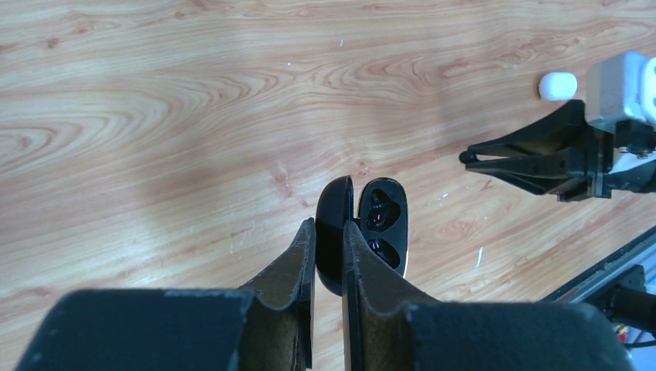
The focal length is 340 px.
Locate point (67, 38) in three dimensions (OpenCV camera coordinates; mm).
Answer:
(-206, -117, 256)

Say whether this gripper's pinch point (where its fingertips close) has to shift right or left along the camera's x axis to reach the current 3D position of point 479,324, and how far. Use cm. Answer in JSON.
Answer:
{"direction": "right", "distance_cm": 1.6}

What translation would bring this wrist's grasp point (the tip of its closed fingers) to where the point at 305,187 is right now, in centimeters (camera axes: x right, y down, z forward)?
(-2.7, -1.9, 19.4)

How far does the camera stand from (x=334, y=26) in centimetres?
34.9

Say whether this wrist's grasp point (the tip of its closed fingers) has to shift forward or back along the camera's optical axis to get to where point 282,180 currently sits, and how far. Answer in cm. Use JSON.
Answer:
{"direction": "forward", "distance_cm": 18.4}

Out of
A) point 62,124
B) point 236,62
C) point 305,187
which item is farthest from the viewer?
point 305,187

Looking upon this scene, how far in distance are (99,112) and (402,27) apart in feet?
1.045

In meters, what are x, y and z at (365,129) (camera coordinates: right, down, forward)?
(0.035, -0.065, 0.370)

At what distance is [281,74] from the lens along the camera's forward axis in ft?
1.076

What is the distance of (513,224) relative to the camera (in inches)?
18.74

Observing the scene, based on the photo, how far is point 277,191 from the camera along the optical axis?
33.1 centimetres

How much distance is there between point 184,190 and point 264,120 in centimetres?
9.8

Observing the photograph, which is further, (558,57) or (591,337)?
(558,57)

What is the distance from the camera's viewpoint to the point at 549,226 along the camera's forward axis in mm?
511

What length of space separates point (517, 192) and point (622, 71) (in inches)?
11.77

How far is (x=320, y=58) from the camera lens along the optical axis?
0.344 meters

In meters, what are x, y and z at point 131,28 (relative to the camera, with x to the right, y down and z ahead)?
(-0.168, -0.133, 0.273)

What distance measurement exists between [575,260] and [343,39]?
1.674ft

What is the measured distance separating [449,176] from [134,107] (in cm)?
35.0

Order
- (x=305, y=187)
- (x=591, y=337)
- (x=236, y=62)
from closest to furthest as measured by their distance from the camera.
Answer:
1. (x=591, y=337)
2. (x=236, y=62)
3. (x=305, y=187)

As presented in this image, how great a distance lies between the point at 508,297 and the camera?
1.569 ft

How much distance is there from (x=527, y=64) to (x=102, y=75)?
20.28 inches

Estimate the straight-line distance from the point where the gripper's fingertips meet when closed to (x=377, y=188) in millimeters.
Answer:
29

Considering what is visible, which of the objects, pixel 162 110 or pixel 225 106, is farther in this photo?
pixel 225 106

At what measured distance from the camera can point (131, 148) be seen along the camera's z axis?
10.94 inches

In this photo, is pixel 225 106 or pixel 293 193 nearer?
pixel 225 106

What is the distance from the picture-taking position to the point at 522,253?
0.487 metres
